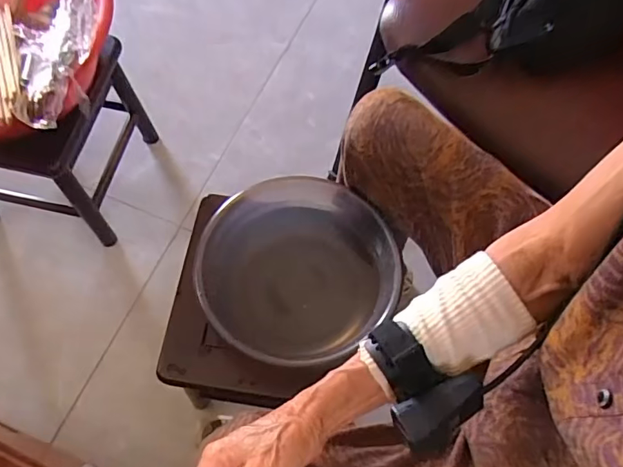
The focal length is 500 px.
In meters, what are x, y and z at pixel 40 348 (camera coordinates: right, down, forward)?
(-0.487, 0.207, 0.871)

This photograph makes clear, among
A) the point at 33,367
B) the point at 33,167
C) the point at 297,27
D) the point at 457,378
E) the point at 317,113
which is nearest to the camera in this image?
the point at 457,378

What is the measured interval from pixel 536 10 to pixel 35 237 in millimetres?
918

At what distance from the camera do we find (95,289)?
92.0 centimetres

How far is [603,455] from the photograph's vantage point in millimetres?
263

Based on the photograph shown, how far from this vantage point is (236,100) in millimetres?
1136

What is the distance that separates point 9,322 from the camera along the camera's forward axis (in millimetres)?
898

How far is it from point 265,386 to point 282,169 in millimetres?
555

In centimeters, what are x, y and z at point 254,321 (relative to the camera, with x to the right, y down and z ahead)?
(-7.1, 11.0, 60.8)

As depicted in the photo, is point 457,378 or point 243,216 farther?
point 243,216

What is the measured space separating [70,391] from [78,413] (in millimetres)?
42

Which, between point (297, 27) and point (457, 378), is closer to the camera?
point (457, 378)

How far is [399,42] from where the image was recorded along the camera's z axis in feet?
2.142

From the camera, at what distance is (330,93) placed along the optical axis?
3.767ft

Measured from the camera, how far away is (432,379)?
1.253 ft

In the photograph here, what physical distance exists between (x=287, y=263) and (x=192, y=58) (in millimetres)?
720

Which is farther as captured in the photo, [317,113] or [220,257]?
[317,113]

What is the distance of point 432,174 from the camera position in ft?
1.762

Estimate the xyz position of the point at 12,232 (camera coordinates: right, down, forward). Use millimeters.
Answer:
(-585, 0, 963)

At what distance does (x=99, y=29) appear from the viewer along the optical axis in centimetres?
65.7

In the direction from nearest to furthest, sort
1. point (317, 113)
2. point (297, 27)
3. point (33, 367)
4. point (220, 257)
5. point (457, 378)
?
point (457, 378) → point (220, 257) → point (33, 367) → point (317, 113) → point (297, 27)

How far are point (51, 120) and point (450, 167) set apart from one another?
0.463 metres

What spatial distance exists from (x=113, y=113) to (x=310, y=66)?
47.0cm
